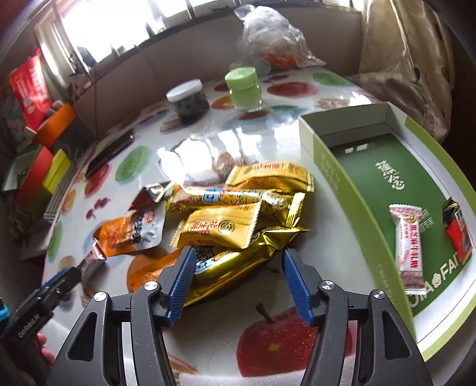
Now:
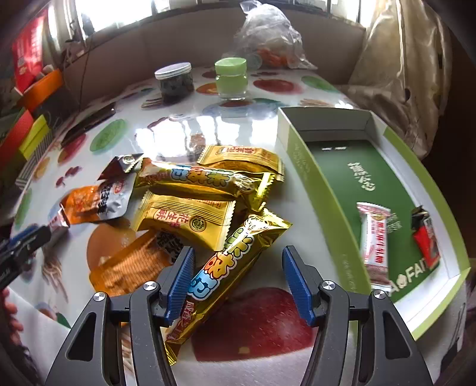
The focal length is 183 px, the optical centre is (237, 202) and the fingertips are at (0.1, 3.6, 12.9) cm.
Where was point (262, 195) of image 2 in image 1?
[295, 211]
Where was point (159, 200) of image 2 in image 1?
[194, 227]
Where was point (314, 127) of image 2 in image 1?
[336, 129]
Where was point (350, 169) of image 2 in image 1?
[378, 169]
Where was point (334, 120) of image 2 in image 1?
[354, 119]
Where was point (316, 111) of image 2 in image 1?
[335, 113]
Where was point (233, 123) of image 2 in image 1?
[255, 136]
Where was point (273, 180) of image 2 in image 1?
[305, 195]
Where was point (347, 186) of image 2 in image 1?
[377, 188]
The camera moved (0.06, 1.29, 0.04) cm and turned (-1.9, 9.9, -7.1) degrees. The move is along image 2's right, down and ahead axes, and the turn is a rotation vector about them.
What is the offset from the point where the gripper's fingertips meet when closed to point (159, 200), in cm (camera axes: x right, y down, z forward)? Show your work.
In image 1: (194, 227)
Lens distortion: too large to triangulate
Depth: about 13.5 cm
Right of the camera: about -6.2 cm
Down from the camera: about -0.1 cm
Offset = (right, down, depth) - fingertips = (-6.2, -0.1, 13.5) - (0.1, 3.6, 12.9) = (-6.3, -3.7, 0.6) cm
Would closing now pinch that exact spot? no
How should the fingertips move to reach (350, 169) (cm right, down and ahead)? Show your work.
In image 1: (378, 169)
Lens distortion: too large to triangulate
Depth: about 16.7 cm
Right of the camera: about 12.0 cm
Down from the camera: about -3.5 cm
Offset = (right, down, depth) - fingertips = (12.0, -3.5, 16.7) - (0.1, 3.6, 12.9) = (11.9, -7.1, 3.8) cm
Would closing now pinch that exact spot? no
